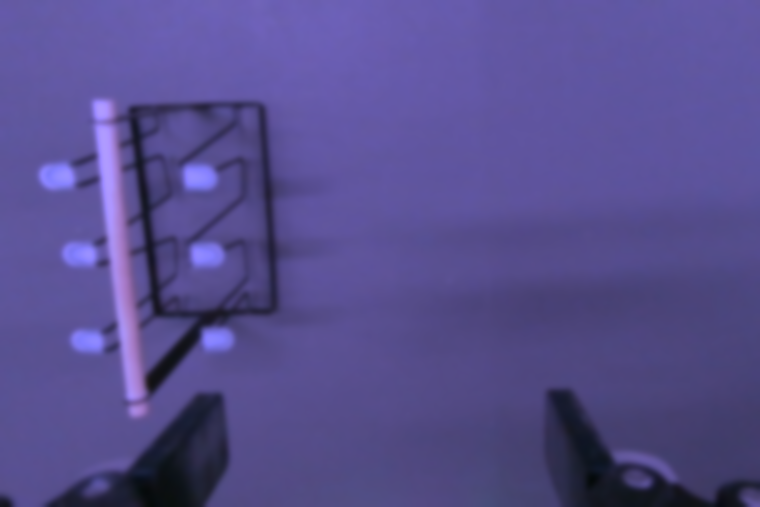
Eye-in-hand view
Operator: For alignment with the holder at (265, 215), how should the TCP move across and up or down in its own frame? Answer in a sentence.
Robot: The end effector points straight at the holder at (265, 215) after shifting 15.6 cm to the left and 3.0 cm up.
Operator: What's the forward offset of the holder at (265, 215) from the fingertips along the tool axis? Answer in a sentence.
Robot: The along-axis distance from the fingertips to the holder at (265, 215) works out to 42.1 cm.
